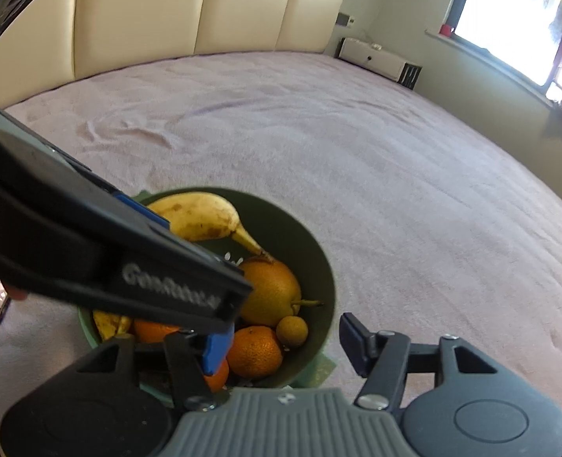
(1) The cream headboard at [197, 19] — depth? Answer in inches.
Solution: 32.8 in
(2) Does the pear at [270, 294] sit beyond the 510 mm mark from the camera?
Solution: no
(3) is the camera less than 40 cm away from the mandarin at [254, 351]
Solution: yes
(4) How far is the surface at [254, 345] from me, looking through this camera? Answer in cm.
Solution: 21.1 cm
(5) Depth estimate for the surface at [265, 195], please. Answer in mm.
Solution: 401 mm
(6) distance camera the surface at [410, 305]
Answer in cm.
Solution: 31.3 cm
